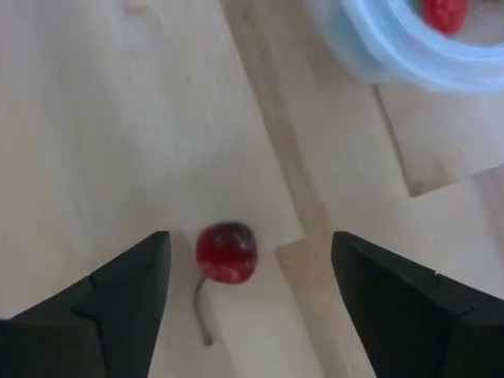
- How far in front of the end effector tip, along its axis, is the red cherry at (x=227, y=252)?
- 1.2 centimetres
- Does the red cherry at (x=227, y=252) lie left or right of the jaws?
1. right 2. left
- 2. left
